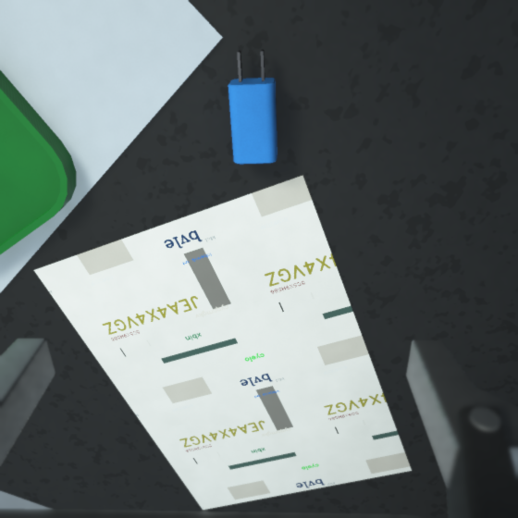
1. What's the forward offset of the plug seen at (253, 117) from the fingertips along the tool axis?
Roughly 190 millimetres.
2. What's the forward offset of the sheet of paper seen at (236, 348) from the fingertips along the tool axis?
Roughly 217 millimetres.
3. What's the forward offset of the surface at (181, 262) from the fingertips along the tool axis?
Roughly 217 millimetres.
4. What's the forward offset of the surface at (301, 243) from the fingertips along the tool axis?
Roughly 213 millimetres.
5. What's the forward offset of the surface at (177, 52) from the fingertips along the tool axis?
Roughly 213 millimetres.
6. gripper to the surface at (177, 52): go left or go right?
The answer is left.
